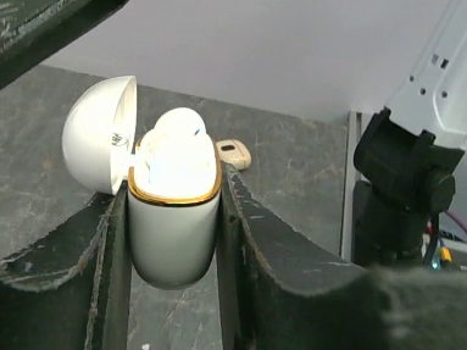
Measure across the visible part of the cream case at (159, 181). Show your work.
True size ≈ 5.3 cm
Edges: (94, 86), (211, 257)
Size in pixels = √((211 − 94)² + (257 − 86)²) = 207 px
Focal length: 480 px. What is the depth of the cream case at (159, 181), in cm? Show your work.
Depth = focal length × true size / size in pixels = 480 × 5.3 / 207 = 12.3 cm
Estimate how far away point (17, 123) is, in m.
0.698
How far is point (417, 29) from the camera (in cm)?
69.8
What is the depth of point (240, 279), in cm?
8.1
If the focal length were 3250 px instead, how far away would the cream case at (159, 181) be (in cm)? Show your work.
Depth = focal length × true size / size in pixels = 3250 × 5.3 / 207 = 83.2 cm
